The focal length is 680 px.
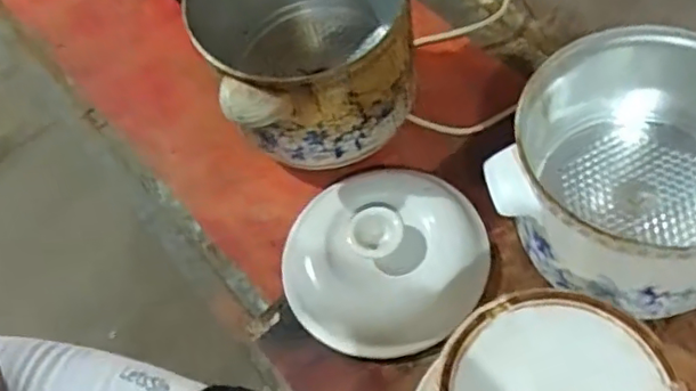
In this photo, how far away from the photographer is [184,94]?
93.5 centimetres

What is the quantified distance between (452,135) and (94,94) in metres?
0.510

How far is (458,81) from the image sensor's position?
35.35 inches

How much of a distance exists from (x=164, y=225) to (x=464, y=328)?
0.469 meters

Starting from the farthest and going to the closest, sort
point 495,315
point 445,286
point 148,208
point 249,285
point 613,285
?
point 148,208, point 249,285, point 445,286, point 613,285, point 495,315

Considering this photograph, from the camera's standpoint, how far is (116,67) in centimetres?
99.7

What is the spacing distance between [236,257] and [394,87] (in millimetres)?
263

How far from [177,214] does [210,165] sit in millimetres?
73

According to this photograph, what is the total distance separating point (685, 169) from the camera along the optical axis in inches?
25.33

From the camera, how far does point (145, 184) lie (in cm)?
86.5

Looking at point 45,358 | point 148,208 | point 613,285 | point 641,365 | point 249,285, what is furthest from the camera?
point 148,208

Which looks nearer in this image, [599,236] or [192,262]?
[599,236]

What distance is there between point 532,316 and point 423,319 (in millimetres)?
159

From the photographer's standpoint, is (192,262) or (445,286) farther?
(192,262)

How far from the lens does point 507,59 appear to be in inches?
35.49

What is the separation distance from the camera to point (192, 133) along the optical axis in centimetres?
86.5

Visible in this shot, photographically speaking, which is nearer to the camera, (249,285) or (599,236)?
(599,236)

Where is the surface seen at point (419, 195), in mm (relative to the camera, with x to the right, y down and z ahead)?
(75, 0, 701)

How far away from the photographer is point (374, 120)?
73.5cm

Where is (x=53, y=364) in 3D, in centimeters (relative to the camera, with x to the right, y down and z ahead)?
(-15.2, 8.8, 35.8)

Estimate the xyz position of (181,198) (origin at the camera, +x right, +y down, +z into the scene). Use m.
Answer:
(-0.205, 0.005, 0.854)

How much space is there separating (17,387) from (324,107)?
405 millimetres

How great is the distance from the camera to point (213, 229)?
807 millimetres
